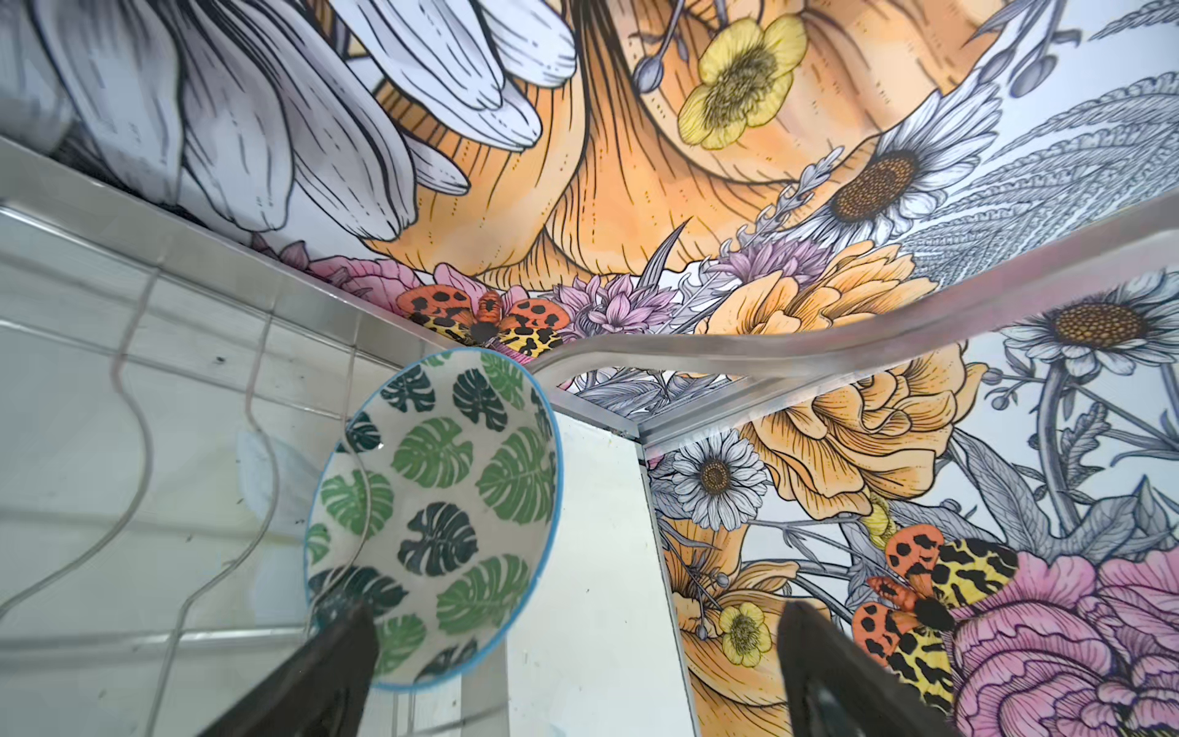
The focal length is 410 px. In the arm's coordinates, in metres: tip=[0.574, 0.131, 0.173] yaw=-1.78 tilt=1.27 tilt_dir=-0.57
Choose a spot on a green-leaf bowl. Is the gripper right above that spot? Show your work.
Green-leaf bowl: at (452, 438)
Spot straight below the gripper: (289, 671)
Gap right in the picture: about 0.020 m
Gap up in the picture: about 0.093 m
Picture right, in the arm's axes = (cos(yaw), sin(yaw)) = (cos(-1.78), sin(-1.78)) = (-0.208, -0.978)
Picture up, in the arm's axes = (-sin(yaw), cos(yaw)) = (0.978, -0.208)
Move = gap right * picture right + gap up * picture up = 0.020 * (-0.208, -0.978) + 0.093 * (0.978, -0.208) = (0.087, -0.039) m
New position = tip + move = (0.574, 0.131) + (0.087, -0.039) = (0.661, 0.092) m
Distance to move = sqrt(0.087^2 + (-0.039)^2) = 0.095 m
Lined up (within 0.02 m)? 0.095 >= 0.02, so no
